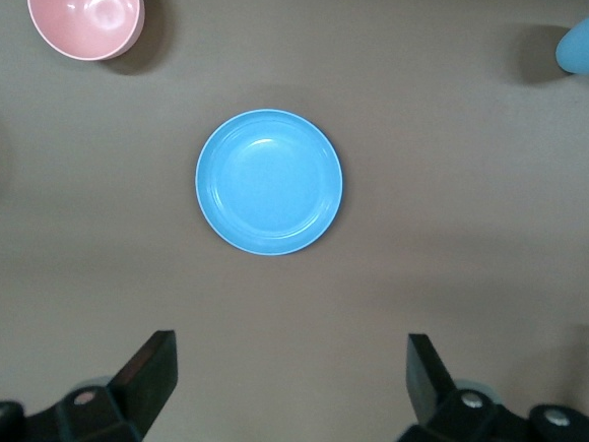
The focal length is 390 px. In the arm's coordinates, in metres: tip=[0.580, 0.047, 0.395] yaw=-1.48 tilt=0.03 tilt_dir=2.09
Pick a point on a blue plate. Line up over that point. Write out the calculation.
Blue plate: pixel (268, 180)
Going straight down, the gripper lands at: (318, 207)
Offset right in the image: about -0.069 m
Offset up in the image: about 0.038 m
Image right, in the arm's axes = (cos(yaw), sin(yaw)) = (cos(-1.48), sin(-1.48)) = (0.091, -0.996)
Image up, in the arm's axes = (-sin(yaw), cos(yaw)) = (0.996, 0.091)
Move = offset right * image right + offset up * image up = -0.069 * (0.091, -0.996) + 0.038 * (0.996, 0.091) = (0.032, 0.072) m
New position = tip + move = (0.580, 0.047) + (0.032, 0.072) = (0.612, 0.119) m
Distance to move = sqrt(0.032^2 + 0.072^2) = 0.079 m
Lined up before moving (within 0.02 m)? 0.079 >= 0.02, so no
